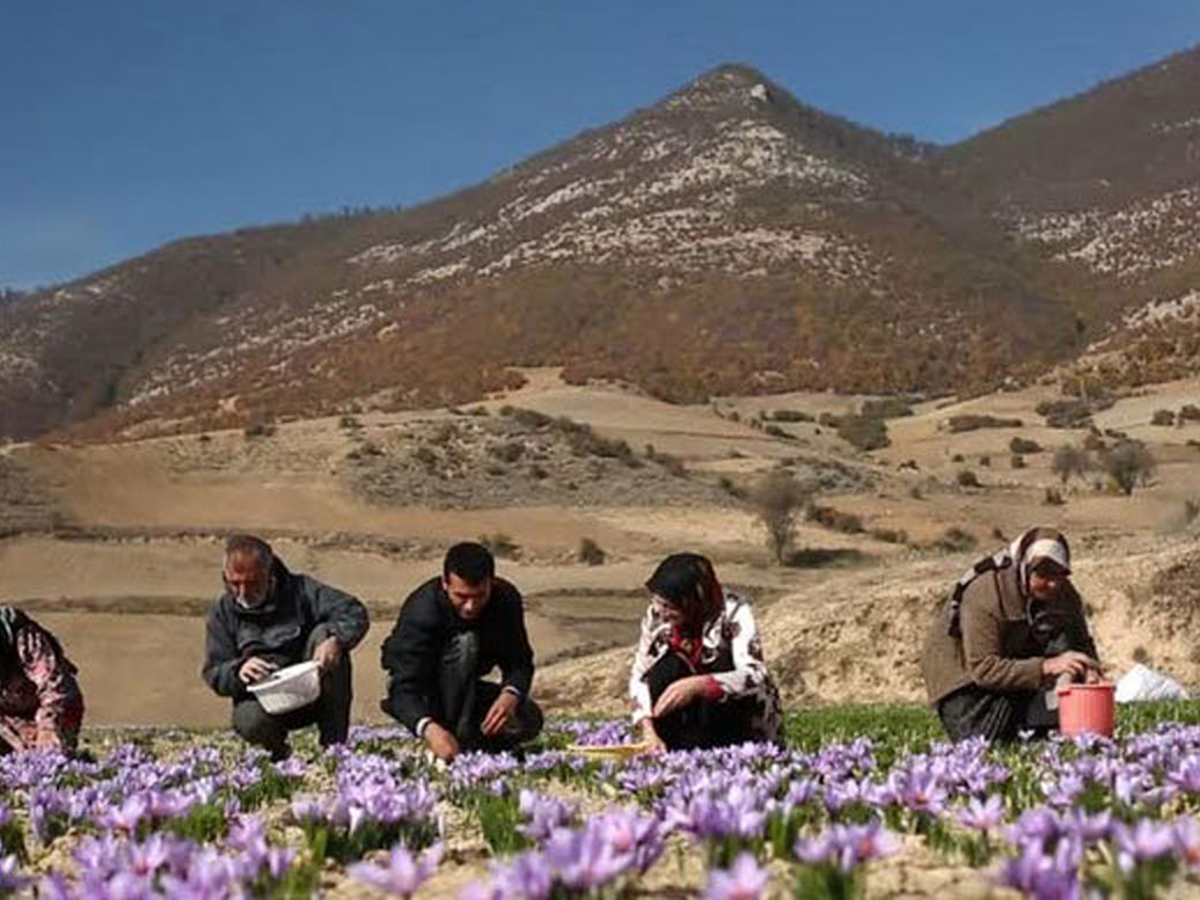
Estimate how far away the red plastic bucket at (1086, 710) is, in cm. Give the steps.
Opposite edges: (1057, 710), (1114, 710)
Real size ≈ 28.0 cm
Size in pixels = 1114 - 1057 = 57 px
Focal length ≈ 1560 px
Depth = focal length * real size / size in pixels = 1560 * 28.0 / 57 = 766.3 cm
